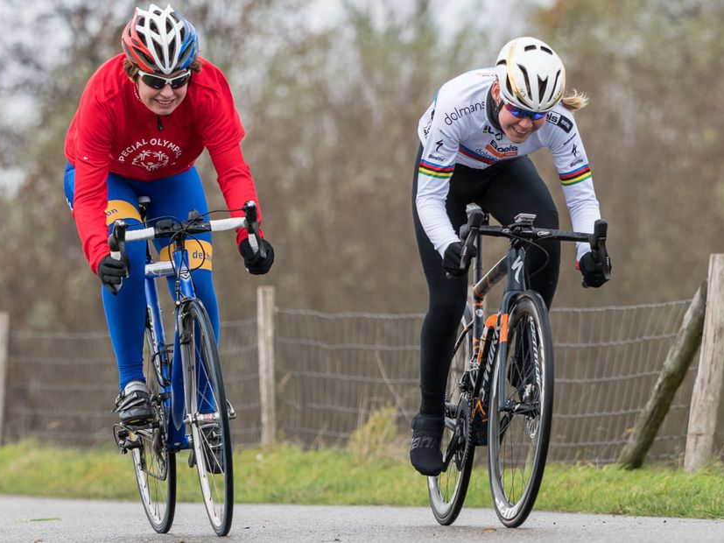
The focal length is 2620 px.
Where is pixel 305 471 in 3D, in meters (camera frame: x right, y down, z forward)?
(-0.47, 1.64, 21.47)

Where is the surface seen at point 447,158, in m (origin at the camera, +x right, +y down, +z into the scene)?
(0.39, -0.51, 11.90)

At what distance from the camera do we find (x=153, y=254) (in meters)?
16.2

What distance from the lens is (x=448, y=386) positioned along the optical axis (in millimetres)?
13333

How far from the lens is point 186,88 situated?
1209 cm

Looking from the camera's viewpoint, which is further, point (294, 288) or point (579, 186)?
point (294, 288)

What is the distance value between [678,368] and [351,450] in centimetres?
541

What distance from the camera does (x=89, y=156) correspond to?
12183 millimetres

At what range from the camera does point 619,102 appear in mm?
42451

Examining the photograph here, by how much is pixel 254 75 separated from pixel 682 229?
9248 mm

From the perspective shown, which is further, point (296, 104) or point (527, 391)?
point (296, 104)

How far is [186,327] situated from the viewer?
11969 millimetres

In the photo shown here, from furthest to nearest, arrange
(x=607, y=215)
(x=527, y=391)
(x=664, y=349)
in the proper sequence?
(x=607, y=215) > (x=664, y=349) > (x=527, y=391)

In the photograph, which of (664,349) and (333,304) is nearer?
(664,349)

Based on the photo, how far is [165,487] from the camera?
12.8 m

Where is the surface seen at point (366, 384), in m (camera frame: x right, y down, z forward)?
(0.04, 0.96, 22.30)

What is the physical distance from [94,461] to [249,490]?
5.66 metres

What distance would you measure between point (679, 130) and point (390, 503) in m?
25.0

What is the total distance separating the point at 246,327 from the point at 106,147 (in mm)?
23547

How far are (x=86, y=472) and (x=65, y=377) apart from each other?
231 inches

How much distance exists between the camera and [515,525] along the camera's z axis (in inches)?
437

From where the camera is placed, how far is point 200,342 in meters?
11.8

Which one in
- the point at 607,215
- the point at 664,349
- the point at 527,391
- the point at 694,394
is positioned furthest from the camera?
the point at 607,215
